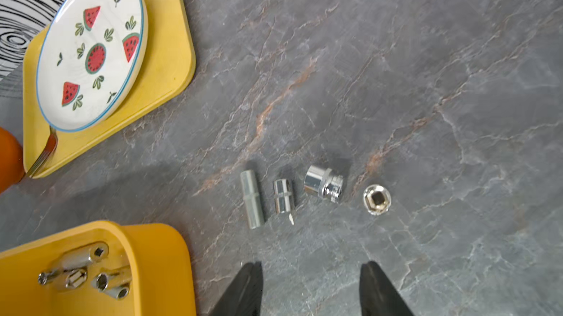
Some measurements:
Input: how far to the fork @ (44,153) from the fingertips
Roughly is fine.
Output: 45 cm
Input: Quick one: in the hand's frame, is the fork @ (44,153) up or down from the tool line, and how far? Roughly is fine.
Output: 8 cm down
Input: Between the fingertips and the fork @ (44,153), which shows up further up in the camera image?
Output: the fork @ (44,153)
